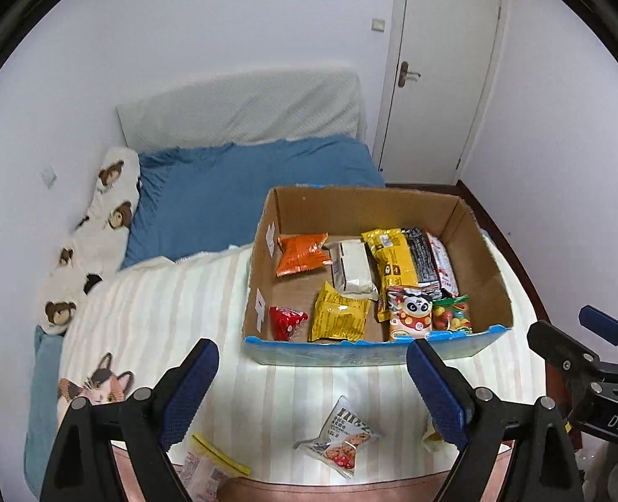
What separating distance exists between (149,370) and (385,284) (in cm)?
37.7

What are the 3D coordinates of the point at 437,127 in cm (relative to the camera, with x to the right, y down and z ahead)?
(96.0, -95.3, 159.3)

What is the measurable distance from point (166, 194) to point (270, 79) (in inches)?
33.63

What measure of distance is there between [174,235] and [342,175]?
2.629ft

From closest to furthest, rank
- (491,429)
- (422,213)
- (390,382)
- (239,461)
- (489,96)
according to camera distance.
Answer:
(491,429) < (239,461) < (390,382) < (422,213) < (489,96)

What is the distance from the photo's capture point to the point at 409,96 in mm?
1403

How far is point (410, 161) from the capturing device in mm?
1831

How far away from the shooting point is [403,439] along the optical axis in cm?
25.2

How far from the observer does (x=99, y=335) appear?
1.029 ft

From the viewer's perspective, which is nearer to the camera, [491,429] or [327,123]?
[491,429]

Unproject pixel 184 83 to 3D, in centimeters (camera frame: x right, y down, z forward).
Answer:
(-71.7, -98.3, 111.2)

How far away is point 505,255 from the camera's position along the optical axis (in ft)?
5.011

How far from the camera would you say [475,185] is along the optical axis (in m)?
1.806

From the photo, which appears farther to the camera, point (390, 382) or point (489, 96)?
point (489, 96)

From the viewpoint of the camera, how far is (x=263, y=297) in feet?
1.108

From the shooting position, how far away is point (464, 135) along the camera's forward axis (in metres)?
1.644

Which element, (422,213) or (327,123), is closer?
(422,213)

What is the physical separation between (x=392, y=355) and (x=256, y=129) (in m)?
1.491

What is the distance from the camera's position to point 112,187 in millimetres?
954

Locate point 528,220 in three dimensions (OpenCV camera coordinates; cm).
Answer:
(153.2, -24.6, 128.7)

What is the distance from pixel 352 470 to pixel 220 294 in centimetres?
31.8

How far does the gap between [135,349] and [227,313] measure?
16.9 cm

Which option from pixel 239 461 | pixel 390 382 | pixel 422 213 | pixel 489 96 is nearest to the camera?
pixel 239 461
